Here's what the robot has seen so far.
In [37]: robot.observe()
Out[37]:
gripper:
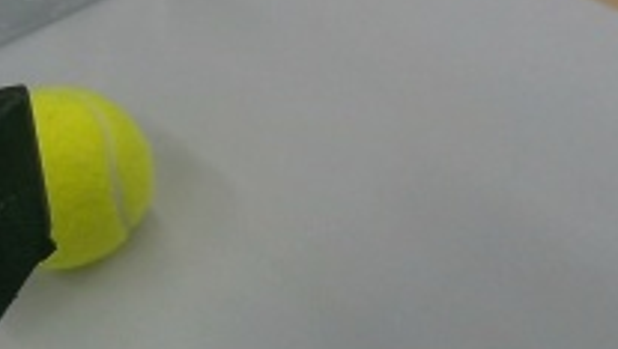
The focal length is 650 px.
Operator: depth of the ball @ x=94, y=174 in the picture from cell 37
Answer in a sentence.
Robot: It's roughly 0.217 m from the lens.
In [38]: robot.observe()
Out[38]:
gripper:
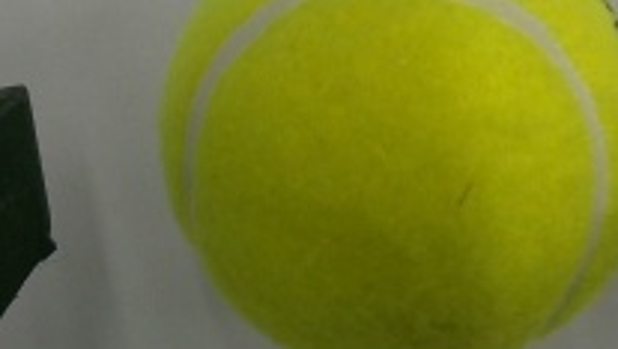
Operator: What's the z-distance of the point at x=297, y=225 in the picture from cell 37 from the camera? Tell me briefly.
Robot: Somewhere near 0.271 m.
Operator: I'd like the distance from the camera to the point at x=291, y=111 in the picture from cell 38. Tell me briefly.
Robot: Roughly 0.066 m.
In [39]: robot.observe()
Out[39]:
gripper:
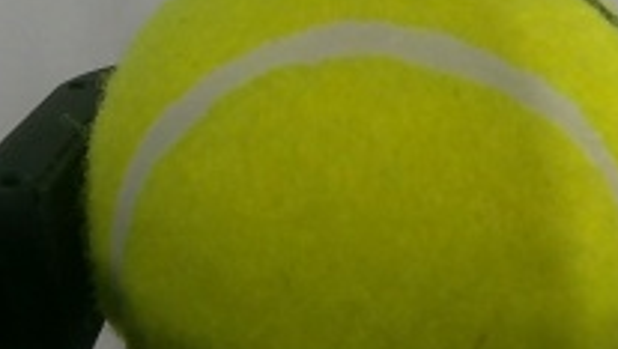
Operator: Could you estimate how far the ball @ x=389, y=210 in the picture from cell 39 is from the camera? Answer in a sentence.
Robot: That's 0.057 m.
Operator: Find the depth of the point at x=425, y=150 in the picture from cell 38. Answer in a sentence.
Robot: It's roughly 0.063 m from the lens.
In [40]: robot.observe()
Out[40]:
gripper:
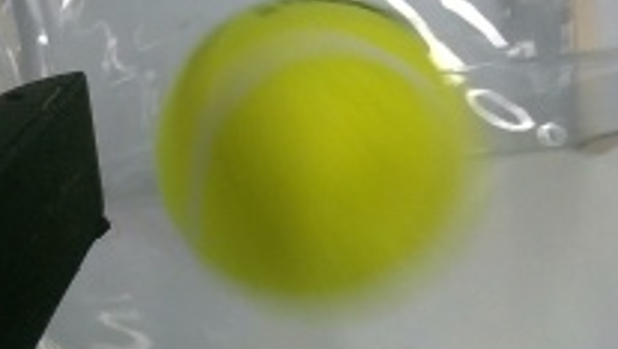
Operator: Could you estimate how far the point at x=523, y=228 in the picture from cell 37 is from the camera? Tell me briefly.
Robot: Around 0.271 m.
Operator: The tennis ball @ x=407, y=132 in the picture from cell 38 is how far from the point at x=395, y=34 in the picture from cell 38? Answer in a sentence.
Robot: The distance is about 0.010 m.
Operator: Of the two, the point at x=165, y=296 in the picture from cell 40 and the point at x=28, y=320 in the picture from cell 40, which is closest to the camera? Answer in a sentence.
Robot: That's the point at x=28, y=320 in the picture from cell 40.
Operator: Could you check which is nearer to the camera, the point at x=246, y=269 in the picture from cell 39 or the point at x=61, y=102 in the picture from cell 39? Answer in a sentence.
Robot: It's the point at x=246, y=269 in the picture from cell 39.
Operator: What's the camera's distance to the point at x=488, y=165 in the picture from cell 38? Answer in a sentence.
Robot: The depth is 0.063 m.
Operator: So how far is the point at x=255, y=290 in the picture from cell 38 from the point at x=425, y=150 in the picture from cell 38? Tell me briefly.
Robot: Looks like 0.026 m.
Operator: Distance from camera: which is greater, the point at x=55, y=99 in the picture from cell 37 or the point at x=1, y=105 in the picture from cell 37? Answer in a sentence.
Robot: The farther one is the point at x=55, y=99 in the picture from cell 37.
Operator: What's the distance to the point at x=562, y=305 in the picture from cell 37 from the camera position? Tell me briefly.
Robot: Roughly 0.249 m from the viewpoint.
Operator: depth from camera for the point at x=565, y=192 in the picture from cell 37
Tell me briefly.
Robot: Close to 0.284 m.
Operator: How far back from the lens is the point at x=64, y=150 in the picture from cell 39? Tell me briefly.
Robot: Approximately 0.080 m.
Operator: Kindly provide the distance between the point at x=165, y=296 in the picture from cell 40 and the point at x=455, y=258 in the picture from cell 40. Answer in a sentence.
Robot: My estimate is 0.125 m.
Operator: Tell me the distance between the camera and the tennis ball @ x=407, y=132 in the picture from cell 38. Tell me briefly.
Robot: 0.063 m, roughly.
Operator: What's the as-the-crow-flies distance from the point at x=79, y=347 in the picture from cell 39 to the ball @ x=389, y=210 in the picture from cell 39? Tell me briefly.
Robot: About 0.048 m apart.
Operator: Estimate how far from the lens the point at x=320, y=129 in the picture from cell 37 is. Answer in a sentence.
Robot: The depth is 0.306 m.
